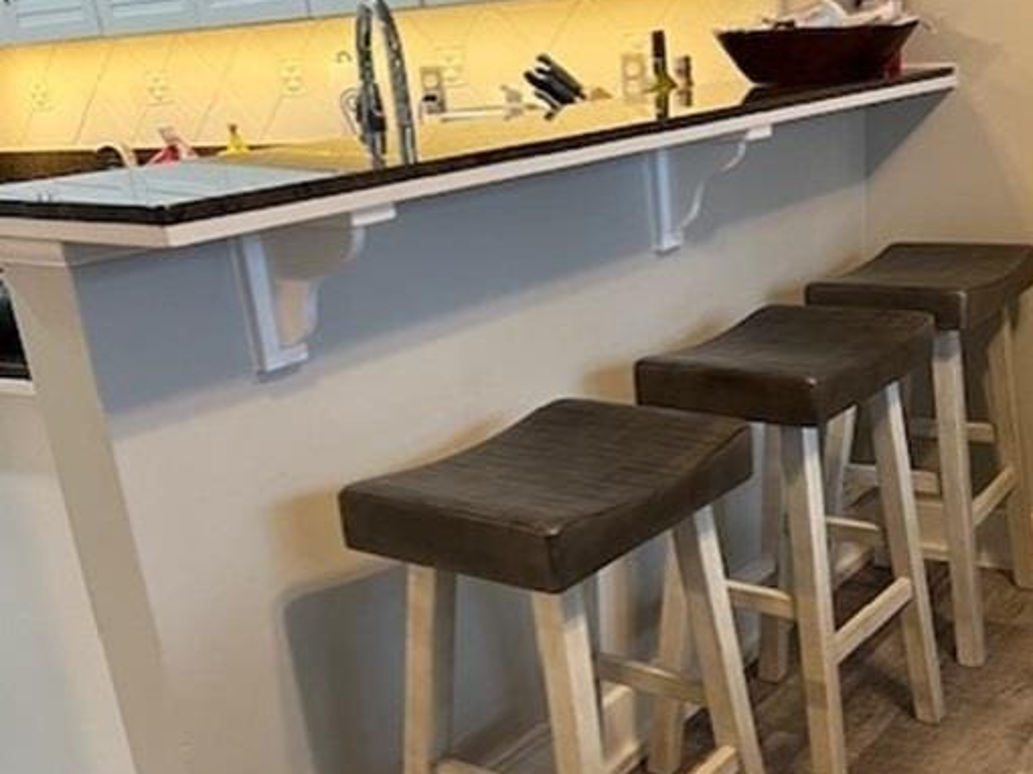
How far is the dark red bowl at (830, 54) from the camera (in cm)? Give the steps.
Opposite edges: (717, 39), (914, 30)
Actual span: about 36.3 cm
Span in pixels = sqrt((914 - 717)^2 + (39 - 30)^2) = 197 px
Focal length: about 1280 px
Depth = focal length * actual span / span in pixels = 1280 * 36.3 / 197 = 235.9 cm
